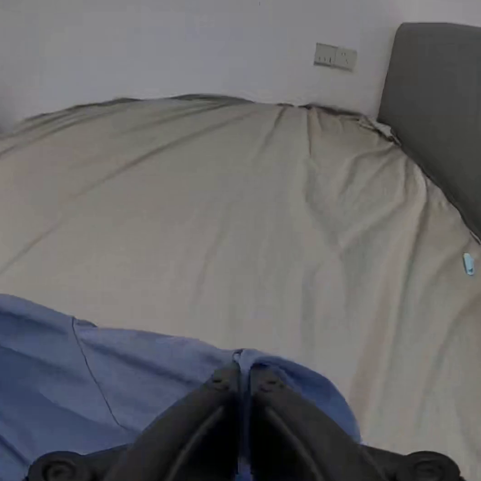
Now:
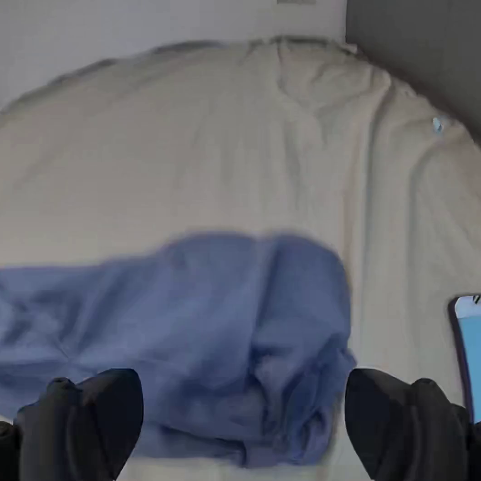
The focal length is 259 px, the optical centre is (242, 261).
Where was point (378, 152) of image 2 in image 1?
[404, 330]
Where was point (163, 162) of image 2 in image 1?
[159, 319]
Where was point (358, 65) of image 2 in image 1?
[392, 160]
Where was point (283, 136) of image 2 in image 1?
[302, 299]
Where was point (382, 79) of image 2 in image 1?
[416, 185]
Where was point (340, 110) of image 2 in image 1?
[370, 249]
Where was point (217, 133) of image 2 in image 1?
[226, 279]
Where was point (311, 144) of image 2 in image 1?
[333, 316]
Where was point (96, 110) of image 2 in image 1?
[99, 182]
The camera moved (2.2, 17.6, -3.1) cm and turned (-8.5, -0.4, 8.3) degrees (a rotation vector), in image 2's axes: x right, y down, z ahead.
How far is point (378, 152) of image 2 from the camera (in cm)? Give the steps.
In image 1: (404, 330)
Lens distortion: too large to triangulate
Estimated depth ≈ 32.9 cm
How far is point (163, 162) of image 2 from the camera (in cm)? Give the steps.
In image 1: (159, 319)
Lens distortion: too large to triangulate
Estimated depth ≈ 33.6 cm
